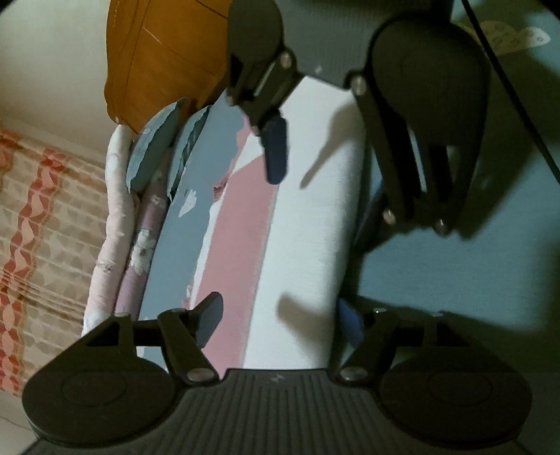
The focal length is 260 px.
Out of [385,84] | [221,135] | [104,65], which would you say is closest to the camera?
[385,84]

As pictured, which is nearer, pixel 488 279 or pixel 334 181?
pixel 488 279

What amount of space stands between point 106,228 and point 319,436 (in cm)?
104.6

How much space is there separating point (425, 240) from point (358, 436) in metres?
0.113

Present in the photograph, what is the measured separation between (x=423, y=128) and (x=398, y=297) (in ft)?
0.291

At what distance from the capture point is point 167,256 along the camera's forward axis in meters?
0.633

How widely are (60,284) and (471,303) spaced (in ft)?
8.355

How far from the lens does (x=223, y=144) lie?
55.4cm

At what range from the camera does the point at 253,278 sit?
0.225m

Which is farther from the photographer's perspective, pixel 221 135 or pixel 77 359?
pixel 221 135

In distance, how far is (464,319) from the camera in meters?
0.091

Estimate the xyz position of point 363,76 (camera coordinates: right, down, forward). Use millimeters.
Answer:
(33, -61, 82)

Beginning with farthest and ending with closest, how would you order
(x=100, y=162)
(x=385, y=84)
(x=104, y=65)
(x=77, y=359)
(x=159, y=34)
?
(x=100, y=162)
(x=104, y=65)
(x=159, y=34)
(x=385, y=84)
(x=77, y=359)

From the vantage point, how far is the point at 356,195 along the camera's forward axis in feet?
0.540

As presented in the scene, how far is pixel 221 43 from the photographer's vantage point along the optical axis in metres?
0.675

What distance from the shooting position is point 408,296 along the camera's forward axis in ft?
0.402

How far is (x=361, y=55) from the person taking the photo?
0.077 m

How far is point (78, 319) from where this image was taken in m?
1.704

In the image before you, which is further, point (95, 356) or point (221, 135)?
point (221, 135)

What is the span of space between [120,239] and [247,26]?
2.995 feet

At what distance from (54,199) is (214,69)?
78.51 inches

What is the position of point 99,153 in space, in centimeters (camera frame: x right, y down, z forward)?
(-171.7, -80.7, 200.7)

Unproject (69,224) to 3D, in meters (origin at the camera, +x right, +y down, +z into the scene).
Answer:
(-1.835, -0.104, 1.764)
